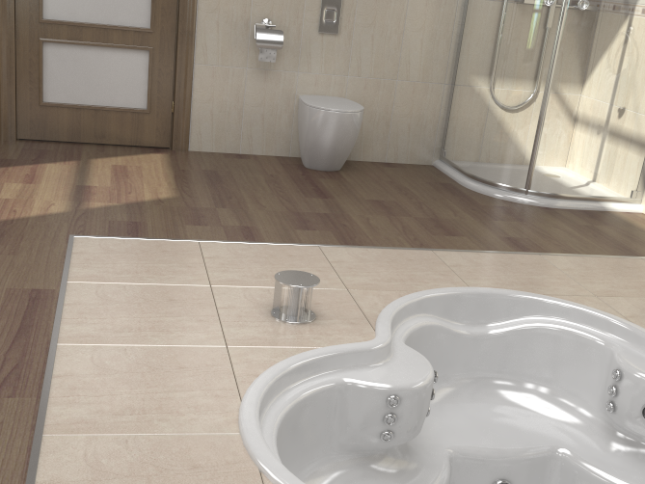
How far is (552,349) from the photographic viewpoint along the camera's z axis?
318 centimetres

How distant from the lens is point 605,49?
4473mm

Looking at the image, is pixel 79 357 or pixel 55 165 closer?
pixel 79 357

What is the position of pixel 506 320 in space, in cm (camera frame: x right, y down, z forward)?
(69, 30, 325)

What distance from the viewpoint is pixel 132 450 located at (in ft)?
6.35

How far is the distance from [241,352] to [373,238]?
1.38m

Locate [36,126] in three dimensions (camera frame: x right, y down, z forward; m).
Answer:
(-1.62, -0.65, 4.83)

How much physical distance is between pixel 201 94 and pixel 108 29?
2.03 feet

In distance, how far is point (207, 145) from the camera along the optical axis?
5.06 metres

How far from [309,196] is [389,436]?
1.98 m

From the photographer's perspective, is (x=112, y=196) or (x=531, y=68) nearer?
(x=112, y=196)

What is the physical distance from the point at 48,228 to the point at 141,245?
0.40m

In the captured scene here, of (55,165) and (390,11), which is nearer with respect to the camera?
(55,165)

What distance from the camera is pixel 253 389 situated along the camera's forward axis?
2.24 m

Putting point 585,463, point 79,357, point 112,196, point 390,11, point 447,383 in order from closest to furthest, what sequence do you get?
point 79,357 < point 585,463 < point 447,383 < point 112,196 < point 390,11

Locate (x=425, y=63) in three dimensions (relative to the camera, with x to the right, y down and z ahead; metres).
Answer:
(0.61, -1.07, 5.19)

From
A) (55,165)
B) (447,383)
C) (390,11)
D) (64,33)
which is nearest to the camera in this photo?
(447,383)

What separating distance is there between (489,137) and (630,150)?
29.3 inches

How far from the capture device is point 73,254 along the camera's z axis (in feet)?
10.3

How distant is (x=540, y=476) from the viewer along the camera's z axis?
2977mm

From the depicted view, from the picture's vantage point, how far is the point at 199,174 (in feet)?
14.9

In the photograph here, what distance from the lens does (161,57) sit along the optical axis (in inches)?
191

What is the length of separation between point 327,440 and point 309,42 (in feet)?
9.86
